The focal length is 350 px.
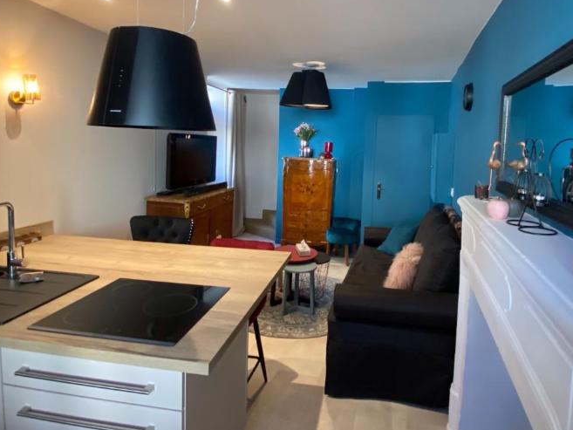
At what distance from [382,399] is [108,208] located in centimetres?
269

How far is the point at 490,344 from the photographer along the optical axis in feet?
5.44

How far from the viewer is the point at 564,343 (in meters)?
0.62

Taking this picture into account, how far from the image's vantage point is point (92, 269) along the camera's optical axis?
72.8 inches

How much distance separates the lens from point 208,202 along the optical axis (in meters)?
4.46

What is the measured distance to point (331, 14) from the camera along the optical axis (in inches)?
85.6

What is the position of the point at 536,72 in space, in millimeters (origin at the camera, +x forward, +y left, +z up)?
(1208, -1000, 569)

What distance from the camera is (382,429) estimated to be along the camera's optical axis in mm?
1997

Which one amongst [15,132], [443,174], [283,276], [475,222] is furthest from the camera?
[443,174]

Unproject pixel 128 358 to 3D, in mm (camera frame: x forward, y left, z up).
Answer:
(1150, 454, -409)

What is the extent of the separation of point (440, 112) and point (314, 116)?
5.90 ft

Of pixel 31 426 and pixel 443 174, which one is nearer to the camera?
pixel 31 426

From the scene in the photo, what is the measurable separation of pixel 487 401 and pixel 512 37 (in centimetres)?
186

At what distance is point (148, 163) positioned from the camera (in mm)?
3782

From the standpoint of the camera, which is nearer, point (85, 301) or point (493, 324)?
point (493, 324)

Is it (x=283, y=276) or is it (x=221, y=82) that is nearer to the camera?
(x=283, y=276)

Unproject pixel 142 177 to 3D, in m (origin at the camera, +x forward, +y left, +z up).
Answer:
(3.72, 1.45, 0.43)

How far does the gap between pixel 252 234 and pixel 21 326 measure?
4.91 m

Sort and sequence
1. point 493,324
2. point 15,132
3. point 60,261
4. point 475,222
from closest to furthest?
point 493,324, point 475,222, point 60,261, point 15,132

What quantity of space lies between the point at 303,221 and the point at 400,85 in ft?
7.57

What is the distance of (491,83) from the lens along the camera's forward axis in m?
2.02

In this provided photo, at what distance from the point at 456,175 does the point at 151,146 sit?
320 centimetres

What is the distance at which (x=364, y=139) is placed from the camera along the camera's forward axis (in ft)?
15.6
